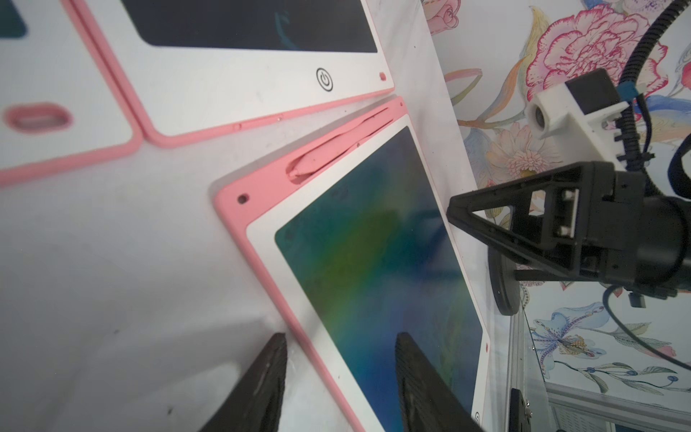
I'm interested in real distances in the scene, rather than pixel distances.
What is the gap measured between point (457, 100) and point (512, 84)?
79mm

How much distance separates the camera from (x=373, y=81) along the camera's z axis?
0.597 feet

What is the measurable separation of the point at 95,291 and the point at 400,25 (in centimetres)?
29.8

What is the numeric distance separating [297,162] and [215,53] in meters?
0.051

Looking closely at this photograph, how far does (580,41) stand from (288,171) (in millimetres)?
444

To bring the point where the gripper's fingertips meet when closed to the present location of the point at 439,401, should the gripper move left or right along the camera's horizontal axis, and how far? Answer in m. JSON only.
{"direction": "right", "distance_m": 0.025}

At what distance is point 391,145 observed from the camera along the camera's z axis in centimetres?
18.5

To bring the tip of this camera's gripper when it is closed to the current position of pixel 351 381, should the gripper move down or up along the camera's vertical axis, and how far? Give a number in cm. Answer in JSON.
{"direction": "down", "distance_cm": 2.7}

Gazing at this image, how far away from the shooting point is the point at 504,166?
430 mm

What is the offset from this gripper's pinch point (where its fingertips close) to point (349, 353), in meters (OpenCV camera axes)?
(0.003, 0.016, 0.025)

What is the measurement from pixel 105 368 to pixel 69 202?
41 mm

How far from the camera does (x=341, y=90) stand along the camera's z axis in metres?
0.149

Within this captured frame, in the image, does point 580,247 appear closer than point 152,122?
No

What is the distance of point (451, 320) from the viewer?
0.719ft

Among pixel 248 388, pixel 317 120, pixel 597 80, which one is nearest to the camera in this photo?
pixel 248 388

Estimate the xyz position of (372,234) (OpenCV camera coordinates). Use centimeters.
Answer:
(1.9, 1.3, 15.0)

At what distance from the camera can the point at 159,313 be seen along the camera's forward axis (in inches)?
2.82

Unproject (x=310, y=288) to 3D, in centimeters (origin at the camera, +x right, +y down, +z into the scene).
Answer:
(-1.5, 3.3, 10.9)

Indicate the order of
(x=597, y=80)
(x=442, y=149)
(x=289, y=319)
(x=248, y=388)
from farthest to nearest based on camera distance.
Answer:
(x=442, y=149) > (x=597, y=80) > (x=289, y=319) > (x=248, y=388)

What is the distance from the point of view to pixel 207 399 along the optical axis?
7.7cm

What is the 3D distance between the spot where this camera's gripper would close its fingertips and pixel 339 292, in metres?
0.029

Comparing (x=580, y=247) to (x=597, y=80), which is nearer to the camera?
(x=580, y=247)

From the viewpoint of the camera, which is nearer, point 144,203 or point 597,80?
point 144,203

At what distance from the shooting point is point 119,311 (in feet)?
0.215

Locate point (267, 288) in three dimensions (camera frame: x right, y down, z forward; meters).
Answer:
(-0.030, 0.029, 0.096)

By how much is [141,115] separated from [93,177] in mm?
21

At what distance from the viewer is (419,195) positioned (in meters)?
0.208
